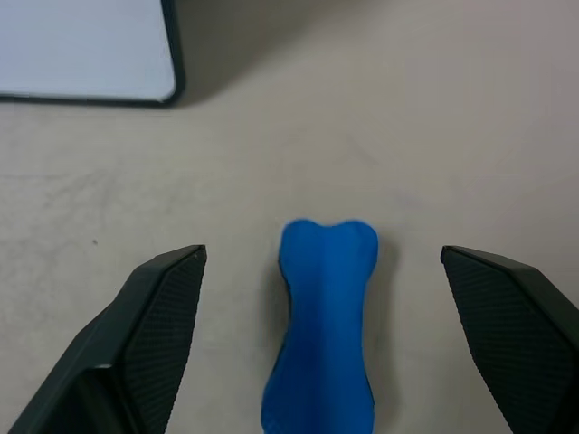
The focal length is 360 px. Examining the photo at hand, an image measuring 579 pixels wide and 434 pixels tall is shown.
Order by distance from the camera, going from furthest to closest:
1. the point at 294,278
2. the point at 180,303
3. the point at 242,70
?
1. the point at 242,70
2. the point at 294,278
3. the point at 180,303

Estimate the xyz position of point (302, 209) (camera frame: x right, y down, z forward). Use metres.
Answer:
(0.007, -0.003, 0.146)

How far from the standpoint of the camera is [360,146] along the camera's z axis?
15.7 cm

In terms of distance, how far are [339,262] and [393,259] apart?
27mm

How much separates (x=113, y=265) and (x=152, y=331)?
8.3 centimetres

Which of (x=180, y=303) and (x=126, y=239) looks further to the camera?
(x=126, y=239)

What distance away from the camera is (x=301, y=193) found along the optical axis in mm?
149

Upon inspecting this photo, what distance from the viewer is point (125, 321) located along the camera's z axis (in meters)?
0.062

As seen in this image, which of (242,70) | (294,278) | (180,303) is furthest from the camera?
(242,70)

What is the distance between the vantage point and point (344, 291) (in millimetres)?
120

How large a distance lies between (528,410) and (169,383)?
2.77 inches

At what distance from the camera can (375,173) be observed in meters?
0.152

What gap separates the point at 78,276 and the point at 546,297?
0.477 feet

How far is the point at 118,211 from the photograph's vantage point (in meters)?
0.144

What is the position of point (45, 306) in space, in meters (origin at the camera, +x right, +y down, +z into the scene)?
(-0.088, 0.033, 0.130)

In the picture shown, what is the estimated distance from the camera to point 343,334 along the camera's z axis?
114 mm

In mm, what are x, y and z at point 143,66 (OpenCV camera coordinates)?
(-58, -61, 144)

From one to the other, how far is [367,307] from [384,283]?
0.011 metres

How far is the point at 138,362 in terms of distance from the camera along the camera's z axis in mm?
61

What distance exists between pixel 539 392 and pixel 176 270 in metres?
0.075

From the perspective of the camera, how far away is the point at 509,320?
72mm

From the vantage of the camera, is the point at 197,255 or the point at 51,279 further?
the point at 51,279
